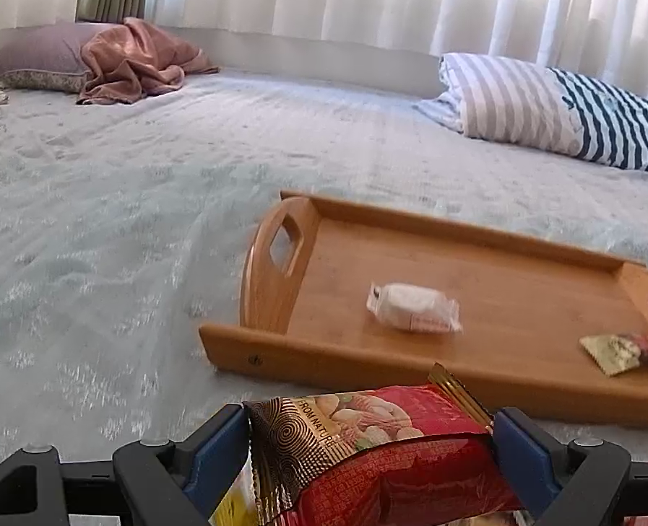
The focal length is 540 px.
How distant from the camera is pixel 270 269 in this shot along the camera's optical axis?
0.347 m

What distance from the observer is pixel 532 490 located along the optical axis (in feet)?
0.340

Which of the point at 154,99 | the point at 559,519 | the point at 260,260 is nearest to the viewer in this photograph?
the point at 559,519

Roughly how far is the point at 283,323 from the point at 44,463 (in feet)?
0.785

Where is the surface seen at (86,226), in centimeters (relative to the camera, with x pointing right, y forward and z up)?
(-18.9, 39.9, 3.0)

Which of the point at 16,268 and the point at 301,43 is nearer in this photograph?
the point at 16,268

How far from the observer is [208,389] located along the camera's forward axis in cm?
26.9

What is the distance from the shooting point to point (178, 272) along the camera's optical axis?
35.4 cm

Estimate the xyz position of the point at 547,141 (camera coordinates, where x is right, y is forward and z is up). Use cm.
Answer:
(53.0, 119.3, 29.8)

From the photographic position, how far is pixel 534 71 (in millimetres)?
1330

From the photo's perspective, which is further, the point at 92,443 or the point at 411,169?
the point at 411,169

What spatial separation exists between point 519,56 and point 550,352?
59.19 inches

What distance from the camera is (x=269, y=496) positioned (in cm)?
12.4

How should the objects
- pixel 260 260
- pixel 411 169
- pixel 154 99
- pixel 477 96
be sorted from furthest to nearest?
pixel 477 96 → pixel 154 99 → pixel 411 169 → pixel 260 260

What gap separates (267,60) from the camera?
5.503ft

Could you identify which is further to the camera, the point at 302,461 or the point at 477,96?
the point at 477,96

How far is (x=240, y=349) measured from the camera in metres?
0.279

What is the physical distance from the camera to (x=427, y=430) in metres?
0.133

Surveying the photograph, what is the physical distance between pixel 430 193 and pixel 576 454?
58.6 centimetres

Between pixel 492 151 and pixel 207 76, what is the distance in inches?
33.51

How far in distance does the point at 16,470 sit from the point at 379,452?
0.274ft

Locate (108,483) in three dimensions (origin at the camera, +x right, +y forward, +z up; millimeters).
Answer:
(-41, 89, -40)

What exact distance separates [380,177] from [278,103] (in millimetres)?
555
